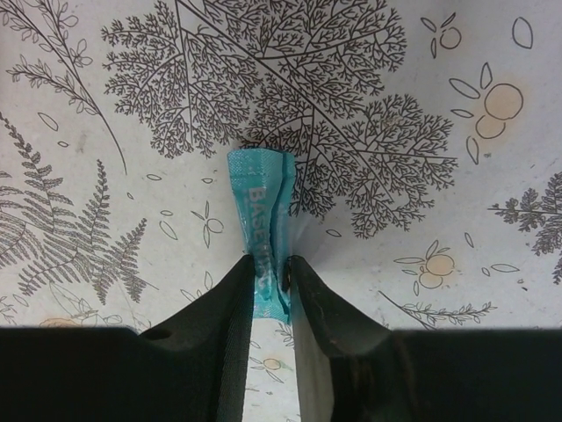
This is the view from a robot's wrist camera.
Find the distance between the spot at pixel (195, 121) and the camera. 12.9 centimeters.
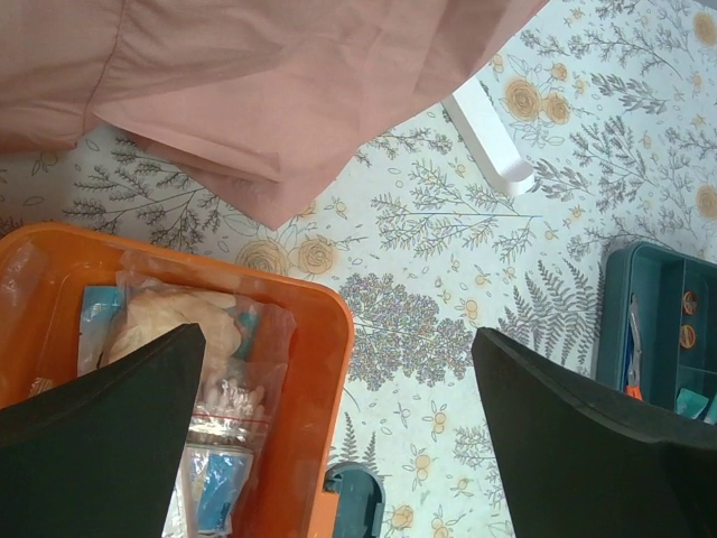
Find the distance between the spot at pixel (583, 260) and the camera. 46.0 centimeters.
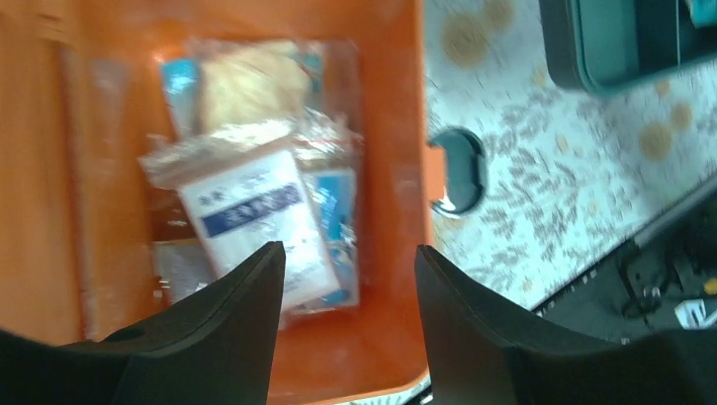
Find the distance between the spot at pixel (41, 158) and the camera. 20.4 centimeters.
